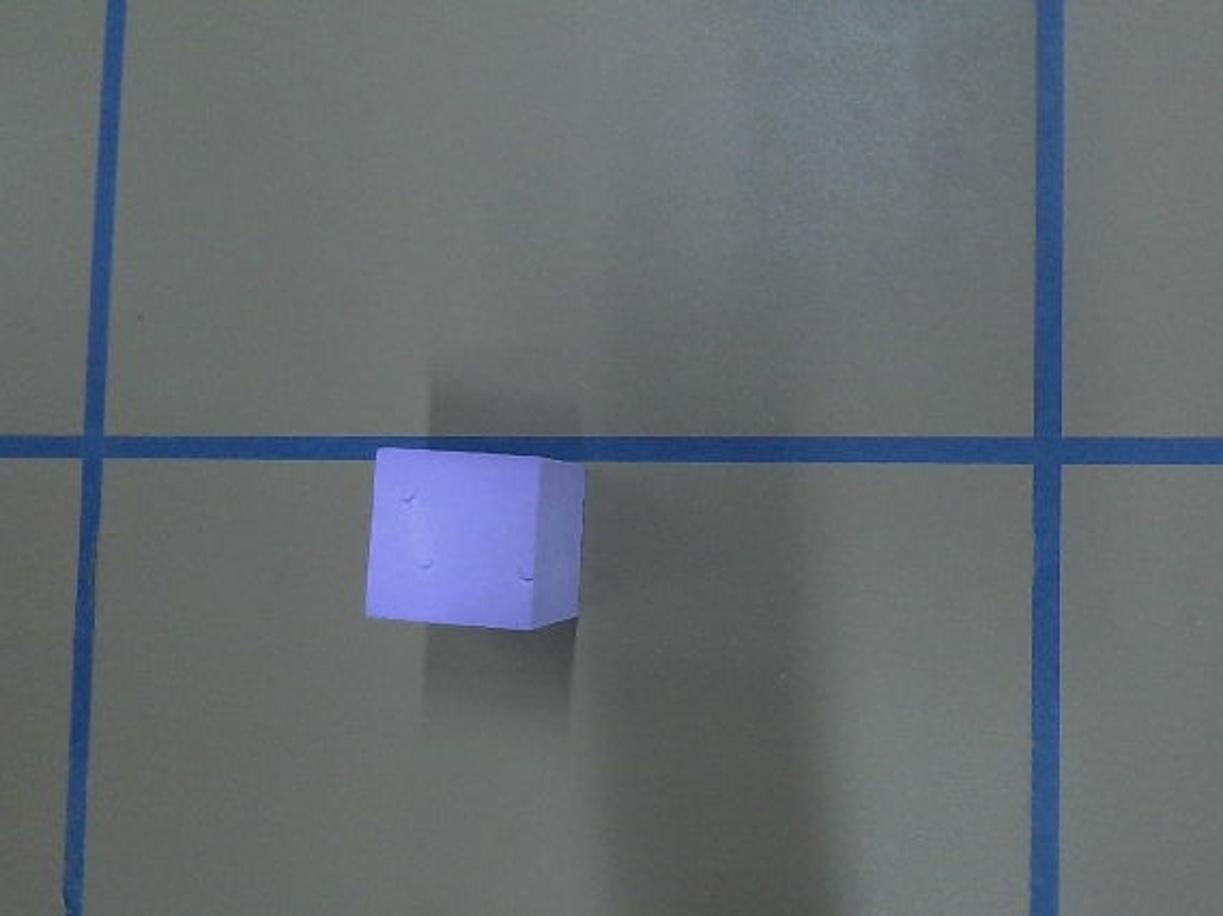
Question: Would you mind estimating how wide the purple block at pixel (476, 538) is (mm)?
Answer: 81 millimetres

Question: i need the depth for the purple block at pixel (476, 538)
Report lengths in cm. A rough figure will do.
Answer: 35 centimetres

